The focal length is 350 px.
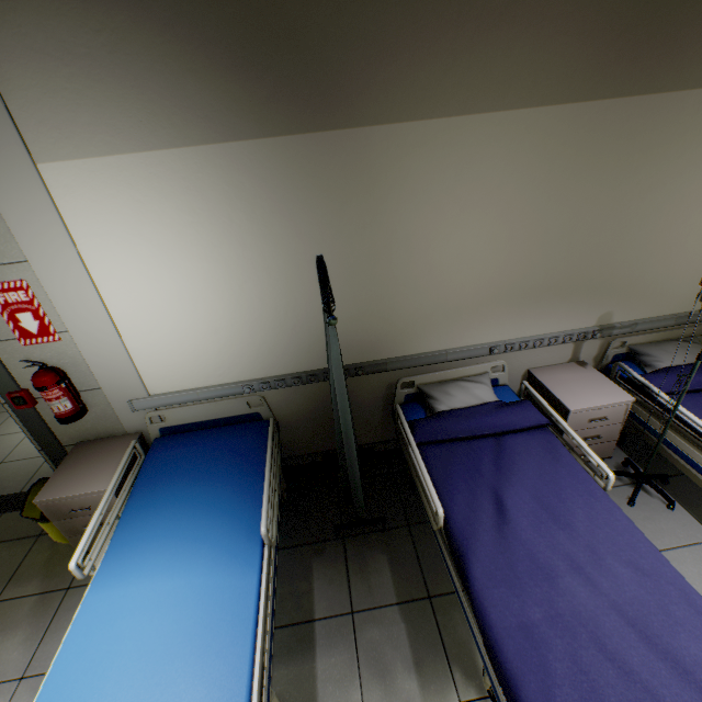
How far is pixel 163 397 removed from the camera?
8.90 feet

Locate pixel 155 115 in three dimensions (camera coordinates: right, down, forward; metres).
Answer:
(-1.05, -1.26, 1.89)

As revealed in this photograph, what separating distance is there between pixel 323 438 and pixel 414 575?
4.24 feet

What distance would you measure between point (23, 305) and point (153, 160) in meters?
1.31

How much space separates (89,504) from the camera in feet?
7.97

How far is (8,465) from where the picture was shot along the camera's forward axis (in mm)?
3674

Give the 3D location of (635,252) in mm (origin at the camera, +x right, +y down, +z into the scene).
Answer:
(2167, -747, 2672)

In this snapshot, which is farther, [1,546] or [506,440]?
[1,546]

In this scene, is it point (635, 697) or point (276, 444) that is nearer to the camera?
point (635, 697)

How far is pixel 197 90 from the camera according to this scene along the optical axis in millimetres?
1858

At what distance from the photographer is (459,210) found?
2342 mm

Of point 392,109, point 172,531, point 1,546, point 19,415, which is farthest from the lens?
point 1,546

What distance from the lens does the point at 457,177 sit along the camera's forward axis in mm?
2238

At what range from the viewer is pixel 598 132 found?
7.27 feet

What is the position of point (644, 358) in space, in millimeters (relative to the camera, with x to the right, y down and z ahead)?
(2469, 60, 2953)

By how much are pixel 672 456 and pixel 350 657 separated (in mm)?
2694

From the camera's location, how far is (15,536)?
2.93 m

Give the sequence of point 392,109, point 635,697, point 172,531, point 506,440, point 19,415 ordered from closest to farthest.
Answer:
point 635,697 < point 392,109 < point 172,531 < point 506,440 < point 19,415

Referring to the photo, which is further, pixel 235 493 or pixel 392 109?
pixel 235 493

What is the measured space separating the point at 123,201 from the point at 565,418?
10.9ft

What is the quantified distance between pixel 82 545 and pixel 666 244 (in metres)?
4.43

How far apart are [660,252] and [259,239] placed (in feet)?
9.87

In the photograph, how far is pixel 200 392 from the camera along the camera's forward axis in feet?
8.96
